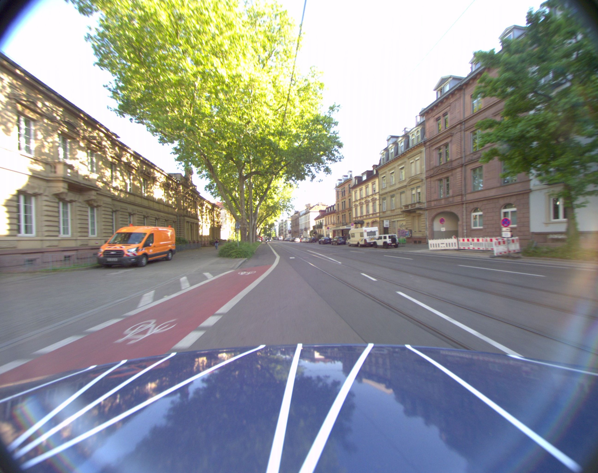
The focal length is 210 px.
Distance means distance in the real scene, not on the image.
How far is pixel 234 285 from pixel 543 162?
16677 mm

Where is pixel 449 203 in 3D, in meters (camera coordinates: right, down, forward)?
(16.33, -3.81, 22.88)

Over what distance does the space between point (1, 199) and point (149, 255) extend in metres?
6.39

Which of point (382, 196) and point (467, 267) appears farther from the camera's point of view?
point (382, 196)

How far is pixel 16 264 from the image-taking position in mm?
10386

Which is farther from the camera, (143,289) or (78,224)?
(78,224)

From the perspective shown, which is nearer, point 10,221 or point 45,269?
point 10,221

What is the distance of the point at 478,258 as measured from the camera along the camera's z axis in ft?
47.2

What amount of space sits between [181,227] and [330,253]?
23.8 metres

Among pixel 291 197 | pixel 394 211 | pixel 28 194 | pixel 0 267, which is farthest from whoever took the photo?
pixel 291 197

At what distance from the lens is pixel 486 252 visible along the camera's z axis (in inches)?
638

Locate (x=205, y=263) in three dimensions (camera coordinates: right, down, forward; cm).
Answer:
(-663, 170, 1470)

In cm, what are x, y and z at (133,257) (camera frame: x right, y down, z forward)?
(-899, 101, 1133)

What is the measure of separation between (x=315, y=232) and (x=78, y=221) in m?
65.4

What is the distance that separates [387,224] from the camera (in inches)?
1322

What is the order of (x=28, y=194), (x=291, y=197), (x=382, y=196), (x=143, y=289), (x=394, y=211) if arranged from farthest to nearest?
(x=291, y=197)
(x=382, y=196)
(x=394, y=211)
(x=28, y=194)
(x=143, y=289)

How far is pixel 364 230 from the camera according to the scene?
29.2 meters

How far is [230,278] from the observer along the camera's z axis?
360 inches

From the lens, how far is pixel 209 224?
49411 millimetres

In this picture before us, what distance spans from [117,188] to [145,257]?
10.9 meters

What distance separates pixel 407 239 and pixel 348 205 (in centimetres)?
2184

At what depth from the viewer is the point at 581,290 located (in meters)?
5.88

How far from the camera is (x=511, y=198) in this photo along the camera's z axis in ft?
57.0
